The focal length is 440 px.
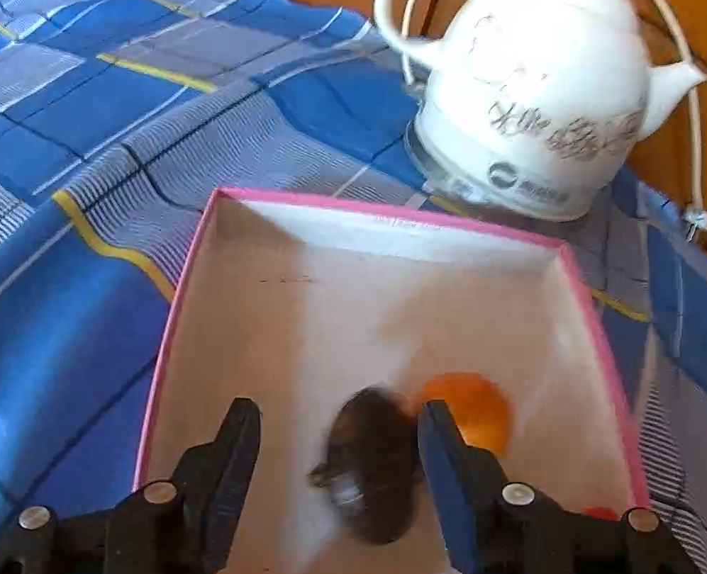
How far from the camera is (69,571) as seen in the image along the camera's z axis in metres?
0.06

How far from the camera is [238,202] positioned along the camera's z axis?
197mm

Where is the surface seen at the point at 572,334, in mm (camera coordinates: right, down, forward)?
(113, 24, 204)

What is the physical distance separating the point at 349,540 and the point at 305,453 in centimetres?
3.7

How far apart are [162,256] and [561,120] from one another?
0.22 metres

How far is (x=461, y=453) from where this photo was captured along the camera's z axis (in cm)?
9.1

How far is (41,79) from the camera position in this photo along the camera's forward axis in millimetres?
285

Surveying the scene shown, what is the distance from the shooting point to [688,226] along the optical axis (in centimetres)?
35.8

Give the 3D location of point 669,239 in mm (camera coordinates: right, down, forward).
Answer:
(296, -46, 329)

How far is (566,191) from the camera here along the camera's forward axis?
0.25 m

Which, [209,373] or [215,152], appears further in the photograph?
[215,152]

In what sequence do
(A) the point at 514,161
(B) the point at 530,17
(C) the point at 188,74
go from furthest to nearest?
(C) the point at 188,74
(A) the point at 514,161
(B) the point at 530,17

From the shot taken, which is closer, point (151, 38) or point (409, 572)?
point (409, 572)

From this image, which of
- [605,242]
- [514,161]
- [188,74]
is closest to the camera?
[514,161]

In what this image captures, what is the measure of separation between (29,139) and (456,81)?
29.4 cm

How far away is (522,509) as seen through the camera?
71 mm

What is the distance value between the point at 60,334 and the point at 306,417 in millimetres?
106

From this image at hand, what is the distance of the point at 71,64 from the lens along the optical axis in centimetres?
30.5

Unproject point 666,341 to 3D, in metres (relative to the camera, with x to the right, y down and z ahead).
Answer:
(0.212, 0.036, 0.237)

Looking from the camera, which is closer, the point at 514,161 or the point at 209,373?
the point at 209,373

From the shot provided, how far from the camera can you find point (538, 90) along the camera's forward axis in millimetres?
209

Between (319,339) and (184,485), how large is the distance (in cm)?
10.8

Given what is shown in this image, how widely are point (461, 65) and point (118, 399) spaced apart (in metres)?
0.25
